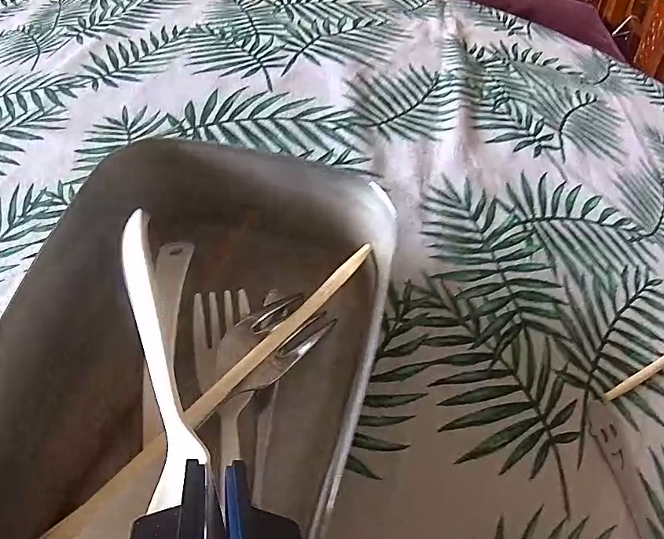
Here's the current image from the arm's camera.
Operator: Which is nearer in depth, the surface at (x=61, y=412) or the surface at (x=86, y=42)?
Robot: The surface at (x=61, y=412)
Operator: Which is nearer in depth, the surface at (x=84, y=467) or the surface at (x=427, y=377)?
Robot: The surface at (x=84, y=467)
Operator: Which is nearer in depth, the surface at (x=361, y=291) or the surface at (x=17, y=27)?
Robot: The surface at (x=361, y=291)
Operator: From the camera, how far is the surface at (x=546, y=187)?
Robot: 11.5 inches
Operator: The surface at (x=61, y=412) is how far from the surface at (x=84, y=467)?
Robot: 0.9 inches
